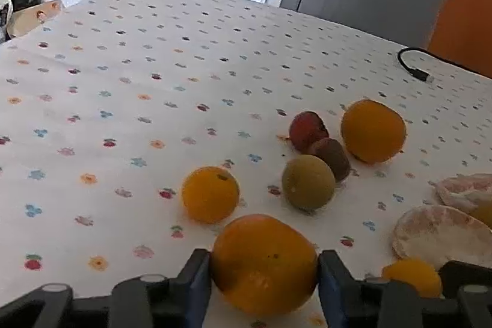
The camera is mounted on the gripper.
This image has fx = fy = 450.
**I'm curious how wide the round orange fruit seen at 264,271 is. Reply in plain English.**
Edge to edge, the round orange fruit seen at 264,271 spans 36 mm.

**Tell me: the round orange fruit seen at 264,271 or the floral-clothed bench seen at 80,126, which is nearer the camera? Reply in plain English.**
Checking the round orange fruit seen at 264,271 against the floral-clothed bench seen at 80,126, the one with less depth is the round orange fruit.

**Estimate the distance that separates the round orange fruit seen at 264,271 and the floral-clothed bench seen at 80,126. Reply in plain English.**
A string stretched from the round orange fruit seen at 264,271 to the floral-clothed bench seen at 80,126 would measure 144 mm.

